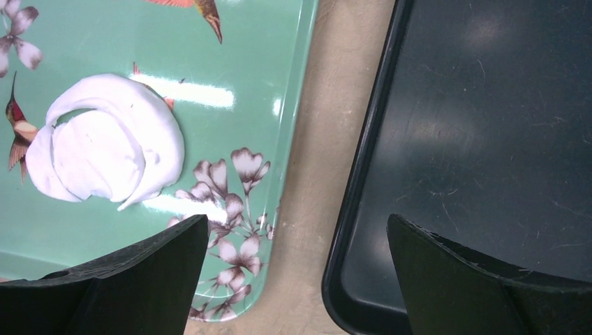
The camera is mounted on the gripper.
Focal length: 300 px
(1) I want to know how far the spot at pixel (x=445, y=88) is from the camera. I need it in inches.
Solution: 8.4in.
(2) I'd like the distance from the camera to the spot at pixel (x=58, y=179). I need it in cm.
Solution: 23.5cm.
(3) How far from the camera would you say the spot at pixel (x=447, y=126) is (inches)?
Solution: 8.6in.
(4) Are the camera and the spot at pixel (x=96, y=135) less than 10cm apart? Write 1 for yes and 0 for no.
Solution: 0
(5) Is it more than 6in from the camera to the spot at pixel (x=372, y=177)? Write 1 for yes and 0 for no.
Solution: 1
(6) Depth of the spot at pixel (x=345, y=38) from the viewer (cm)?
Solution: 21.4cm.
